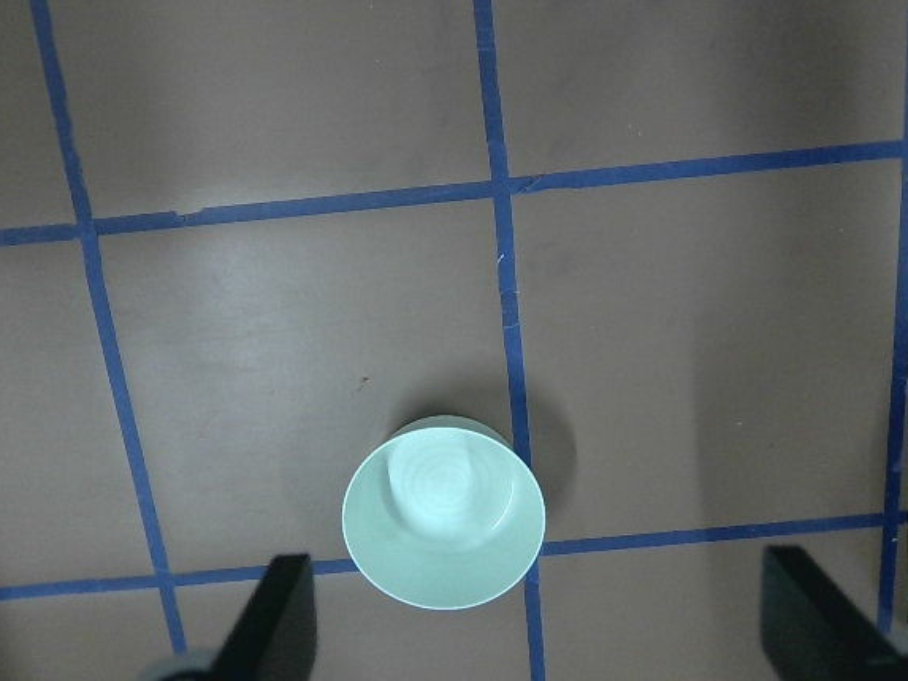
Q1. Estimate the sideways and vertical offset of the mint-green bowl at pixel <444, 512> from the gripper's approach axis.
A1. It's 3.5 centimetres to the left and 11.3 centimetres down in the gripper's frame.

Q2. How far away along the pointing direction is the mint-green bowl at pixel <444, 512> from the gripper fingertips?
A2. I'd say 30.6 centimetres.

